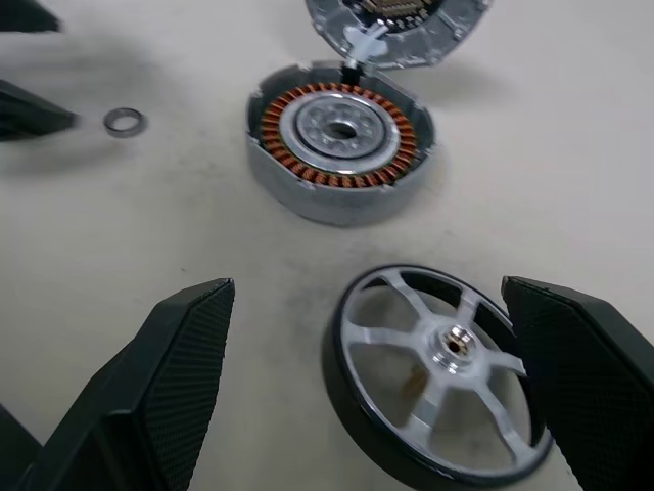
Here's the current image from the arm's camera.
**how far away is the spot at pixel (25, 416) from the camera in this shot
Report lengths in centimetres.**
Somewhere near 13.7 centimeters.

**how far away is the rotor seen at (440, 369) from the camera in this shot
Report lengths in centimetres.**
Somewhere near 13.4 centimeters.

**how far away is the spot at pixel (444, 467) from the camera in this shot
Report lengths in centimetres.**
Somewhere near 11.3 centimeters.

